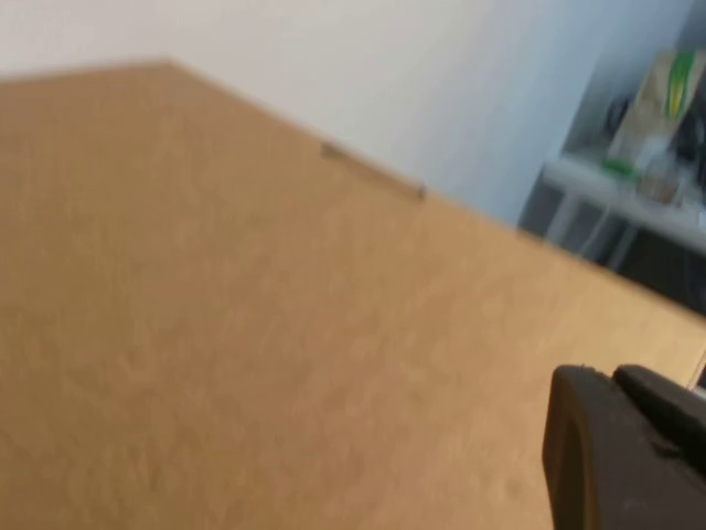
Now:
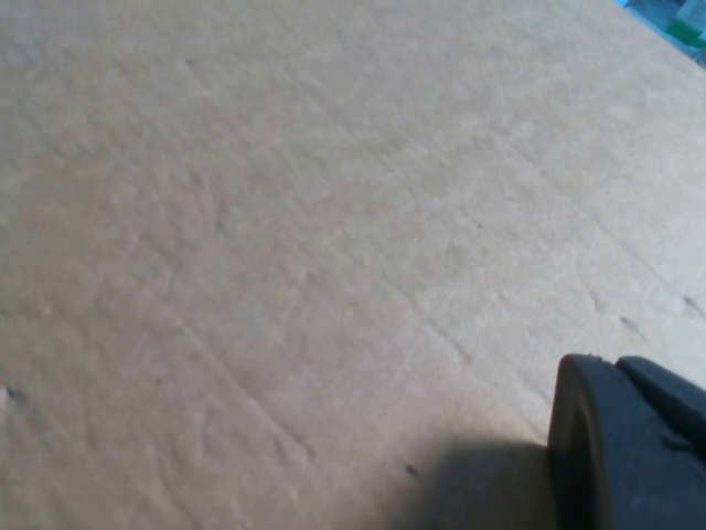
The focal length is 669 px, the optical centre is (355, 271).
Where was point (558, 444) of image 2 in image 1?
on the gripper
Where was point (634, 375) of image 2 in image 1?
on the gripper
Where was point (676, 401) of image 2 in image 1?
on the gripper
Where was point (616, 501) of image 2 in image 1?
on the gripper
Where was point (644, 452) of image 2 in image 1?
on the gripper
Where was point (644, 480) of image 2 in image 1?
on the gripper
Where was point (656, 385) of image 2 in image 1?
on the gripper
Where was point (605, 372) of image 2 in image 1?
on the gripper
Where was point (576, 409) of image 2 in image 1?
on the gripper
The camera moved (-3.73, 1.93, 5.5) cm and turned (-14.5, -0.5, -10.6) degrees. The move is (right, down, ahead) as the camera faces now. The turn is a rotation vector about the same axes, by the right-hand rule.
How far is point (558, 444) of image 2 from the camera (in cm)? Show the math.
Same point in image 1: it moves with the camera, so can't triangulate
Depth ≈ 11.2 cm
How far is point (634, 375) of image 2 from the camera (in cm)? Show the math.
Same point in image 1: it moves with the camera, so can't triangulate
Depth ≈ 10.7 cm
